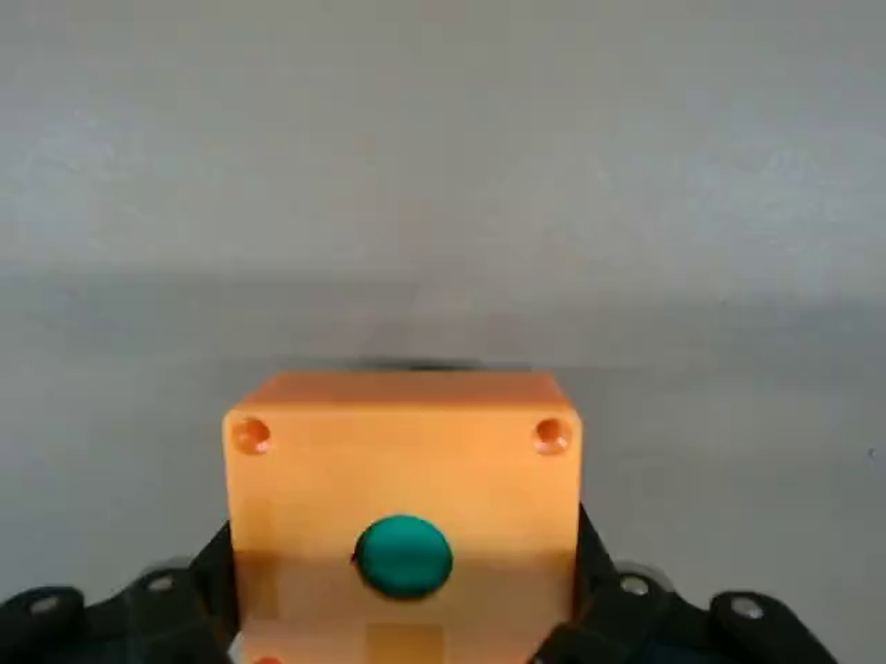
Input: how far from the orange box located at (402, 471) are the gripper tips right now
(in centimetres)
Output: 4.6 centimetres
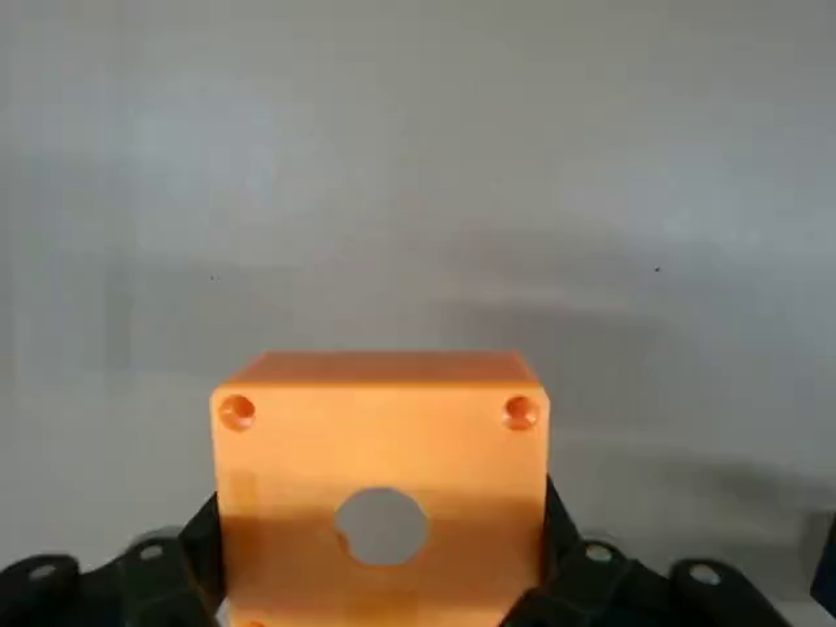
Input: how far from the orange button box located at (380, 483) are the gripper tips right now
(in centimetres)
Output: 4.1 centimetres
